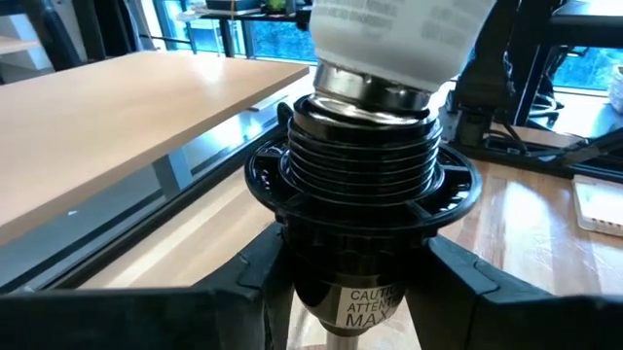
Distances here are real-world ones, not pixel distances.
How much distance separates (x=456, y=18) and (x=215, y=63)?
3.464 feet

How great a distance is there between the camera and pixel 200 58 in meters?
1.06

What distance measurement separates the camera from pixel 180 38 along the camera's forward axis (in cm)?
354.0

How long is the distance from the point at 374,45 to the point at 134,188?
56.0 cm

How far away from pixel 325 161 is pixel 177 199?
1.581ft

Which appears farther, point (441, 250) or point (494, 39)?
point (494, 39)

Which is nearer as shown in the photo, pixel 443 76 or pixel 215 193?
pixel 443 76

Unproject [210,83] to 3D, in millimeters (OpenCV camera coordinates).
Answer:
(-275, -252, 834)

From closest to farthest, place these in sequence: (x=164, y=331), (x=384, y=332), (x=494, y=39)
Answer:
1. (x=164, y=331)
2. (x=384, y=332)
3. (x=494, y=39)

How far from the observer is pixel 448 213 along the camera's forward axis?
2.94 inches

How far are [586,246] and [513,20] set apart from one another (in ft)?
1.13

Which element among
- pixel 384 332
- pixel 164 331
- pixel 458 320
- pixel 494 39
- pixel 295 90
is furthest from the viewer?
pixel 295 90

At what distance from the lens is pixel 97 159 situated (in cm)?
50.6

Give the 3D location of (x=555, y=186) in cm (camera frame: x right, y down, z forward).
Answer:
(40.6, 1.4, 52.5)

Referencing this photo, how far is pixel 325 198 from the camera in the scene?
0.248 feet

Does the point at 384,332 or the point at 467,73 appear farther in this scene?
the point at 467,73

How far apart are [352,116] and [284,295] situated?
0.04 m

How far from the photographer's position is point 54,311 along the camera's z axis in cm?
3.7

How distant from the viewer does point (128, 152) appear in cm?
52.5

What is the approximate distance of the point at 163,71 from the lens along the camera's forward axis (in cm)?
94.9

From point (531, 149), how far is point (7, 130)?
99.9 centimetres

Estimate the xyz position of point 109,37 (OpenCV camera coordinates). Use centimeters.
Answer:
(-214.4, -147.1, 326.3)

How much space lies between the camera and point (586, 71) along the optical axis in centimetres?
246.2
